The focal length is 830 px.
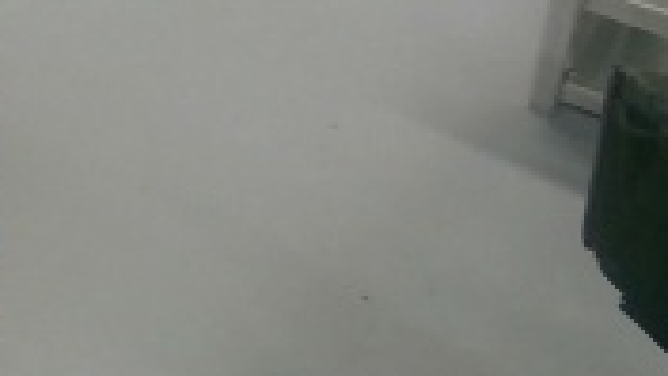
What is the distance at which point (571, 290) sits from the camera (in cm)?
18.1

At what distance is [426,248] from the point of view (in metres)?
0.19

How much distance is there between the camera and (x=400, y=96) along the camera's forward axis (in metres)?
0.21

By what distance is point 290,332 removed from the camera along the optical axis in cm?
17.8

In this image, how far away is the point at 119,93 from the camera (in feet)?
0.71

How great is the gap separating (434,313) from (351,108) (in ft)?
0.19

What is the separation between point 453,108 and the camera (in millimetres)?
209

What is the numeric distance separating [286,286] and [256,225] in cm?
1.7

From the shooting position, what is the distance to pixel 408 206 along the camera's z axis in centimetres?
19.4

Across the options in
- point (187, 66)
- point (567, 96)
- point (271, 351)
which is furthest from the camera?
point (187, 66)

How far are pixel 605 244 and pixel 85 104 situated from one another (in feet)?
0.50

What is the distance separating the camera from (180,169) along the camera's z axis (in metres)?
0.20

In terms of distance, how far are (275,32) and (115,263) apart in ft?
0.26

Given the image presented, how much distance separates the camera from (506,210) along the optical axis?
0.631 ft

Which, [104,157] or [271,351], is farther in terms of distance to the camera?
[104,157]

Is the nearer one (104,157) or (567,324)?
(567,324)

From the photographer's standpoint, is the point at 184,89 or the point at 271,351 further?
the point at 184,89

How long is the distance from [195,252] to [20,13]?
10.1cm

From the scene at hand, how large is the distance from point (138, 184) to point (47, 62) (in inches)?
2.08

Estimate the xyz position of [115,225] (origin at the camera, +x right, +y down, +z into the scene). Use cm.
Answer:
(-5.2, 0.9, 19.4)

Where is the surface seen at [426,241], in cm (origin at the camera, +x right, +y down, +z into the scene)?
(2.0, 1.2, 18.9)

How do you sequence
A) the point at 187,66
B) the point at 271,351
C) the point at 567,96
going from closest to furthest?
the point at 271,351 → the point at 567,96 → the point at 187,66

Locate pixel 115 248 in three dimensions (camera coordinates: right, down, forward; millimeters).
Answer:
(-51, 14, 191)
